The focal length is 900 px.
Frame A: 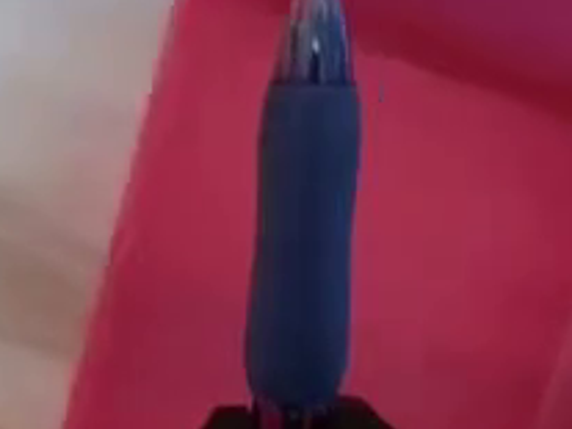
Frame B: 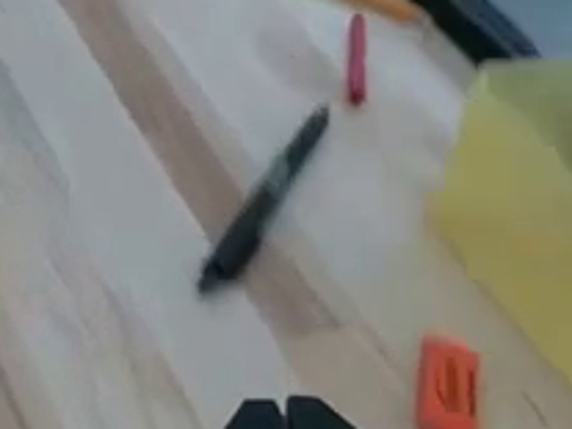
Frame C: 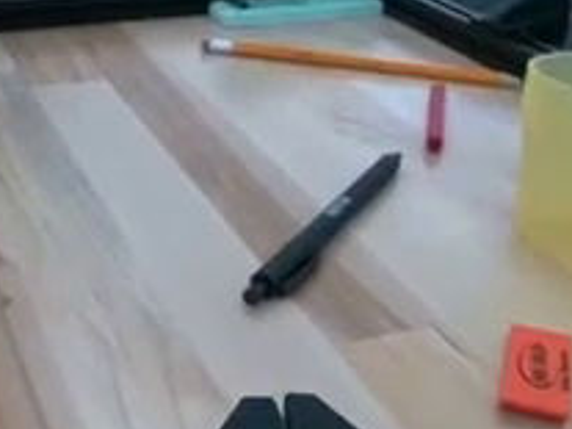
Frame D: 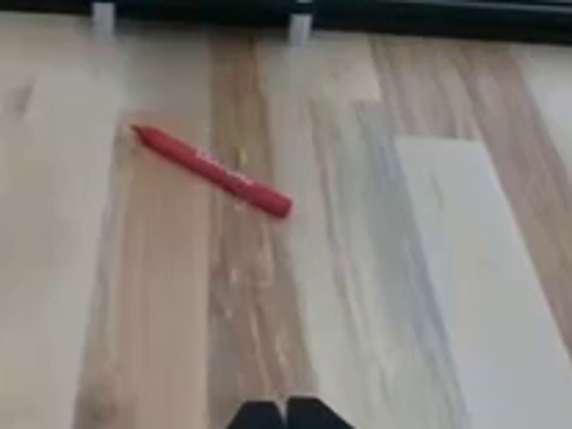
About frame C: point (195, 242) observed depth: 35.5 centimeters.
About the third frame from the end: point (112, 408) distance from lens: 28.0 centimeters.
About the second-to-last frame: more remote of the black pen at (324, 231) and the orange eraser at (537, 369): The black pen.
